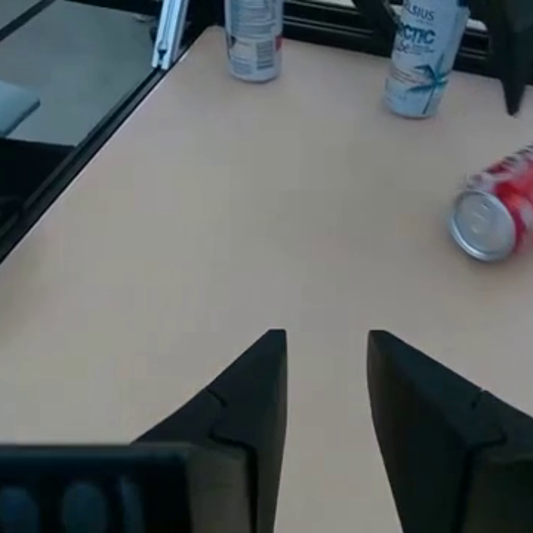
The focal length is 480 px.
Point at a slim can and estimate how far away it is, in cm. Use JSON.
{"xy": [242, 24], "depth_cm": 45.2}
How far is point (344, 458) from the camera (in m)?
0.260
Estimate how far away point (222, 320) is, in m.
0.316
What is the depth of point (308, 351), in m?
0.303
